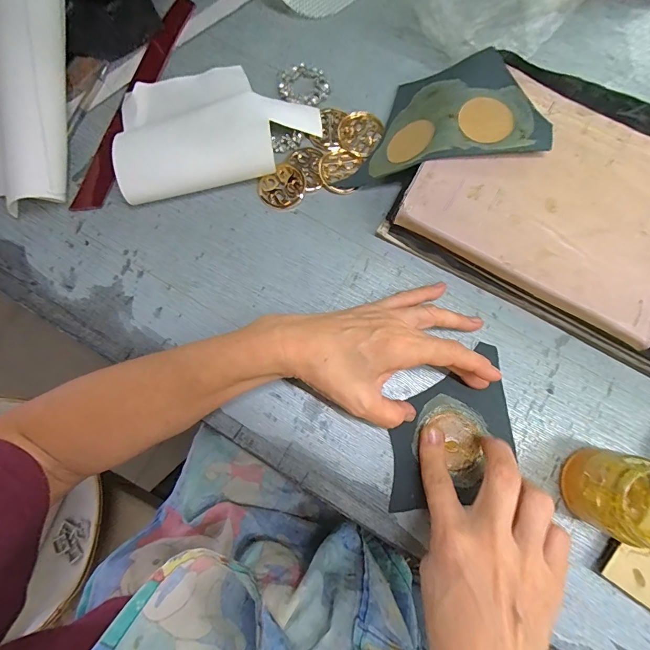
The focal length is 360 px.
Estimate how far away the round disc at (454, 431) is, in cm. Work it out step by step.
Opposite edges: (417, 418), (484, 467)
Real size ≈ 7.0 cm
Size in the image = √((484 − 417)² + (467 − 418)²) = 83 px
Depth = focal length × real size / size in the image = 360 × 7.0 / 83 = 30.4 cm
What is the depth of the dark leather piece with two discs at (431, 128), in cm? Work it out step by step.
Opposite edges: (335, 183), (552, 139)
Real size ≈ 20.5 cm
Size in the image = √((552 − 335)² + (183 − 139)²) = 221 px
Depth = focal length × real size / size in the image = 360 × 20.5 / 221 = 33.4 cm
